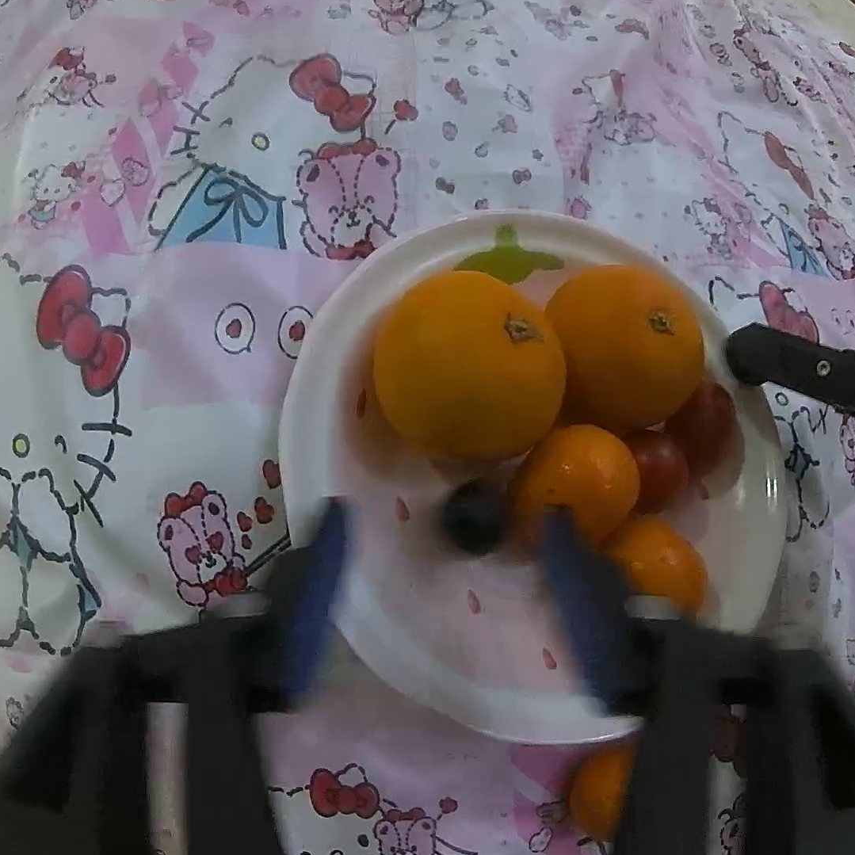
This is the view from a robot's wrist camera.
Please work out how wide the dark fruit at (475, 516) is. 21 mm
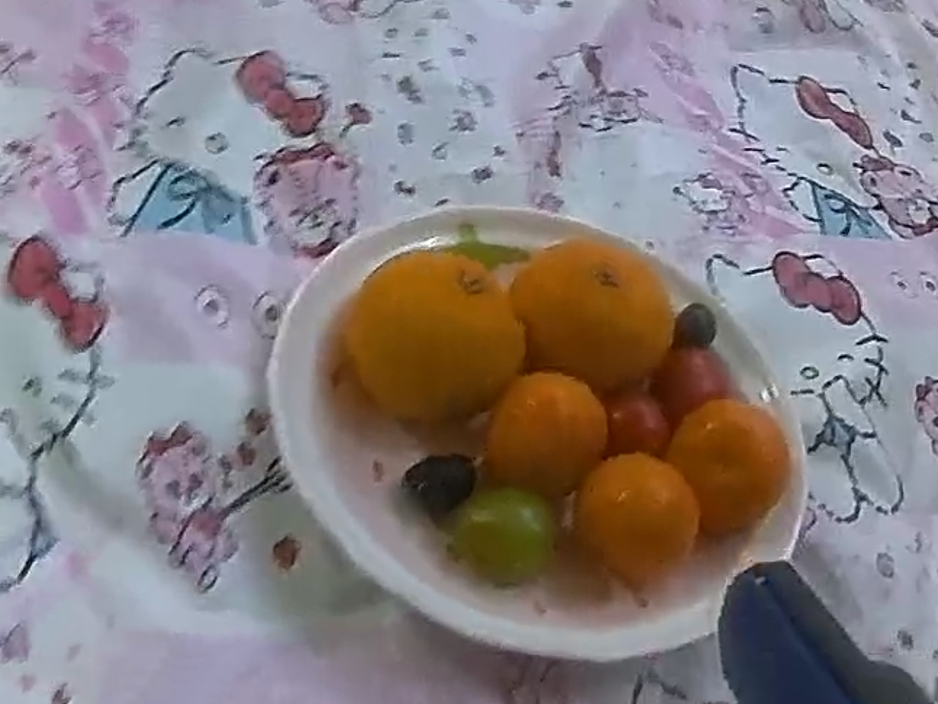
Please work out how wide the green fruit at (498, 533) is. 34 mm
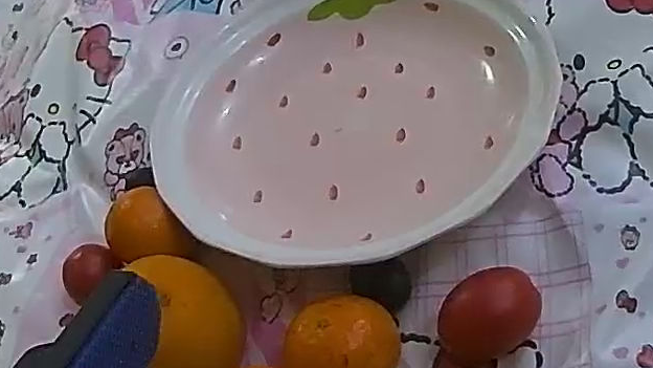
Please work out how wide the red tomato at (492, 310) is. 39 mm
